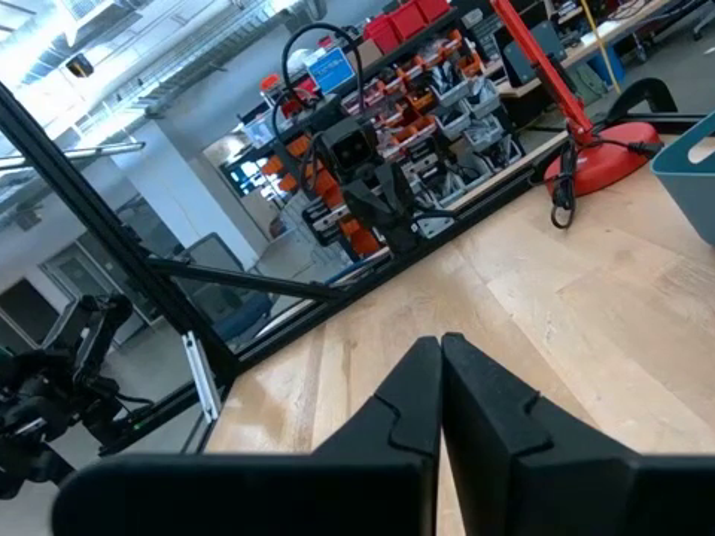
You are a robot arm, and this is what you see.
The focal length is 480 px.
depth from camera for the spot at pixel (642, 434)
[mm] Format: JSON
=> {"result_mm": 266}
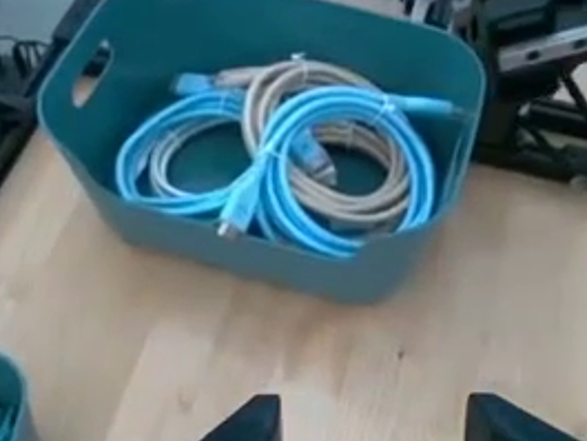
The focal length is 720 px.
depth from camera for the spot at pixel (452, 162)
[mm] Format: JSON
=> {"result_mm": 504}
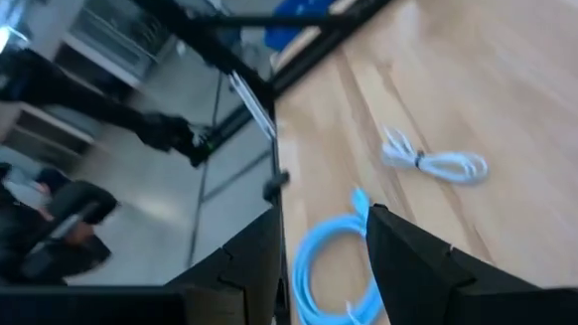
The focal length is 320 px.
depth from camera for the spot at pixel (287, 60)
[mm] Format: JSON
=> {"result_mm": 719}
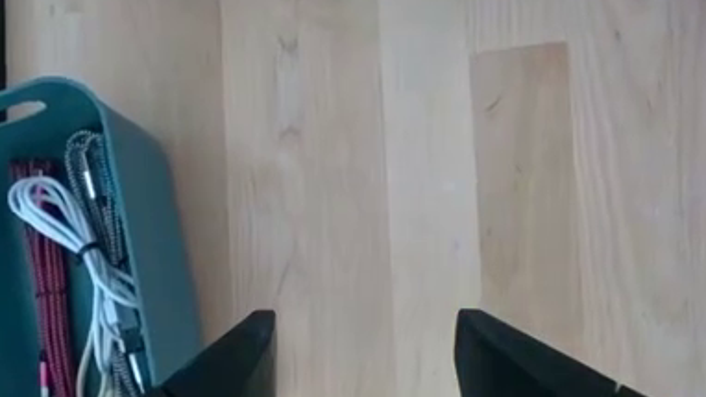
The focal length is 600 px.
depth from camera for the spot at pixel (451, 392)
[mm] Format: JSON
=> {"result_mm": 314}
